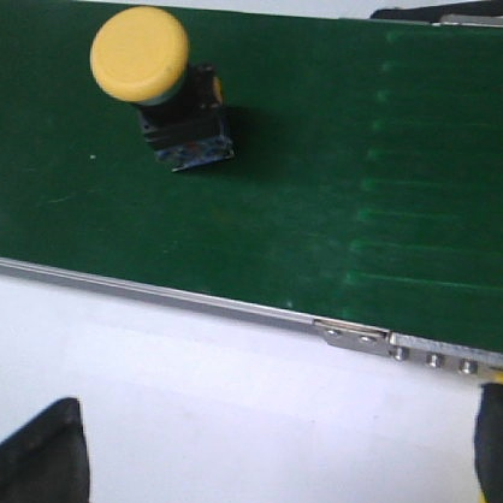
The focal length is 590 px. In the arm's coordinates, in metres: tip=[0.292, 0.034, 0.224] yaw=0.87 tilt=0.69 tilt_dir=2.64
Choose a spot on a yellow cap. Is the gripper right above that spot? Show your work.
Yellow cap: at (138, 57)
Where the gripper would land: (354, 457)
Gap right in the image ≈ -0.061 m
Gap up in the image ≈ 0.139 m
Image right, in the arm's axes = (cos(yaw), sin(yaw)) = (cos(0.87), sin(0.87)) = (0.645, 0.764)
Image up, in the arm's axes = (-sin(yaw), cos(yaw)) = (-0.764, 0.645)
Move = gap right × image right + gap up × image up = -0.061 × (0.645, 0.764) + 0.139 × (-0.764, 0.645) = (-0.146, 0.043) m
Target = tip + move = (0.292, 0.034) + (-0.146, 0.043) = (0.146, 0.077) m
Length of the move = √((-0.146)² + 0.043²) = 0.152 m
Lined up (within 0.02 m)? 0.152 ≥ 0.02, so no
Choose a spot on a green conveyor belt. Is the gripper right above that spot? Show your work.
Green conveyor belt: at (408, 189)
Where the gripper would land: (354, 457)
Gap right in the image ≈ 0.036 m
Gap up in the image ≈ 0.113 m
Image right, in the arm's axes = (cos(yaw), sin(yaw)) = (cos(0.87), sin(0.87)) = (0.645, 0.764)
Image up, in the arm's axes = (-sin(yaw), cos(yaw)) = (-0.764, 0.645)
Move = gap right × image right + gap up × image up = 0.036 × (0.645, 0.764) + 0.113 × (-0.764, 0.645) = (-0.063, 0.100) m
Target = tip + move = (0.292, 0.034) + (-0.063, 0.100) = (0.229, 0.134) m
Length of the move = √((-0.063)² + 0.100²) = 0.118 m
Lined up (within 0.02 m)? 0.118 ≥ 0.02, so no
